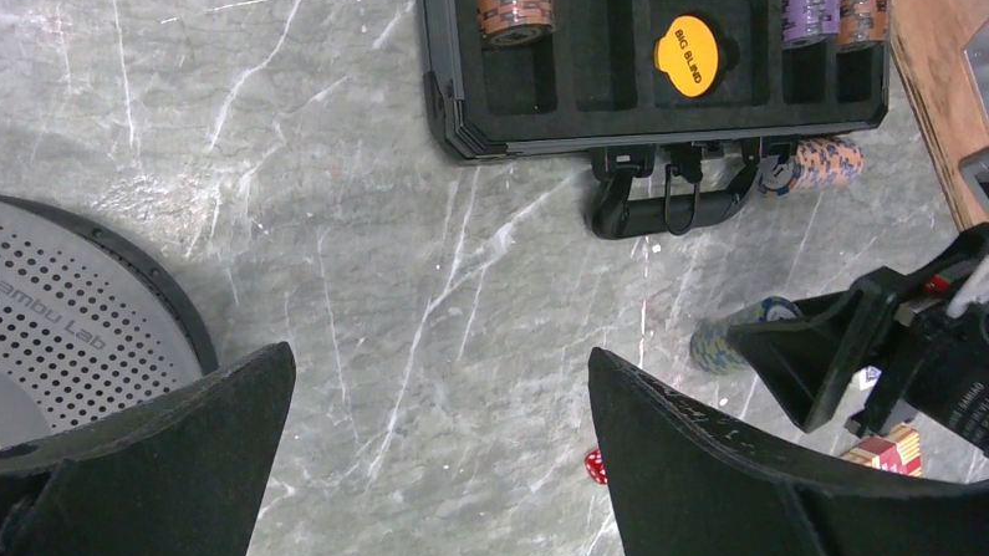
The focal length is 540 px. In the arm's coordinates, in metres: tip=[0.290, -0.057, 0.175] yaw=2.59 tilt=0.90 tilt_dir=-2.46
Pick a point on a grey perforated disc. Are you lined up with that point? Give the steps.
Grey perforated disc: pixel (60, 341)
Spot straight below the gripper: (335, 309)
Error right in the picture: about -0.113 m
Error up in the picture: about -0.004 m
Picture right, in the arm's axes = (cos(yaw), sin(yaw)) = (cos(2.59), sin(2.59)) = (-0.852, 0.524)
Picture up, in the arm's axes = (-sin(yaw), cos(yaw)) = (-0.524, -0.852)
Move = error right * picture right + error up * picture up = -0.113 * (-0.852, 0.524) + (-0.004) * (-0.524, -0.852) = (0.098, -0.056) m
Target = tip + move = (0.290, -0.057) + (0.098, -0.056) = (0.388, -0.113) m
Distance to move = sqrt(0.098^2 + (-0.056)^2) = 0.113 m
Lined up (within 0.02 m)? 0.113 >= 0.02, so no
